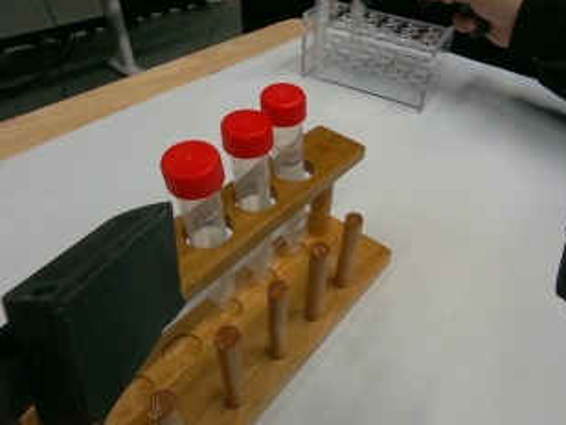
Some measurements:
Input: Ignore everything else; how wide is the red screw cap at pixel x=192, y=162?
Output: about 2.0 cm
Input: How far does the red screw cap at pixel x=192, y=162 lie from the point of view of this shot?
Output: about 13.9 cm
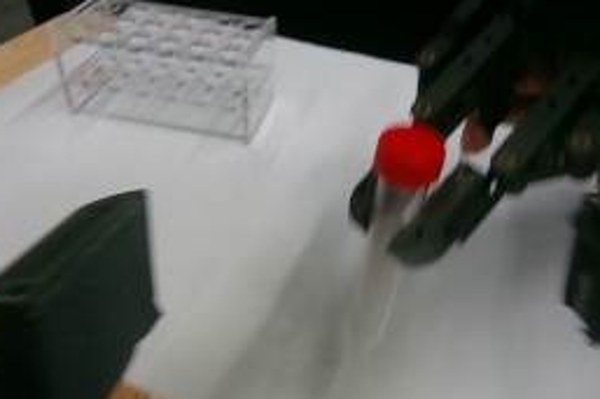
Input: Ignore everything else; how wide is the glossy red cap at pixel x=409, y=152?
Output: about 2.1 cm
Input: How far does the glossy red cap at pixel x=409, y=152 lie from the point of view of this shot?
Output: about 15.5 cm
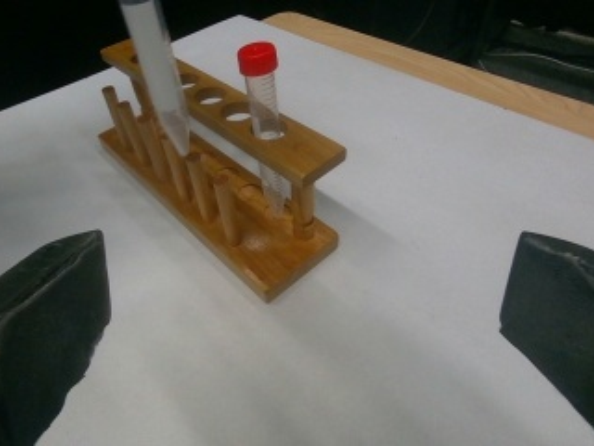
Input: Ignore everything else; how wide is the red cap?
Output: about 1.8 cm
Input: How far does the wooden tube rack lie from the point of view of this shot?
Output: about 27.0 cm
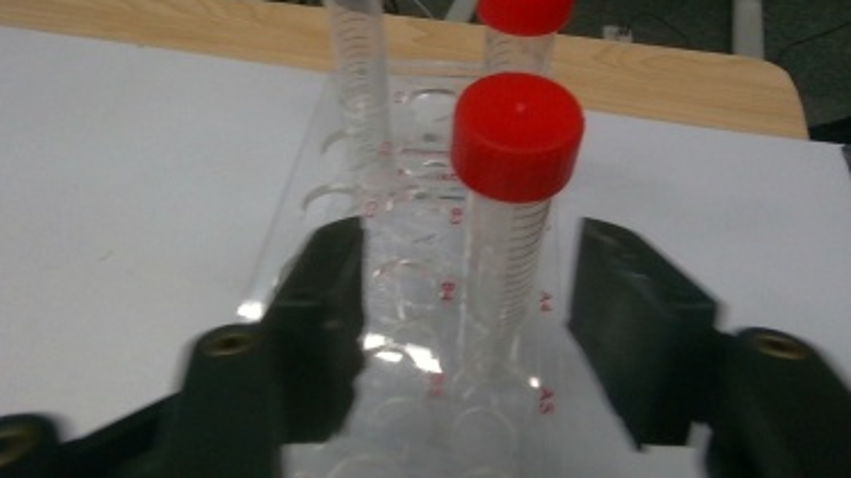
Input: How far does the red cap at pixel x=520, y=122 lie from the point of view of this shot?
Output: about 7.6 cm
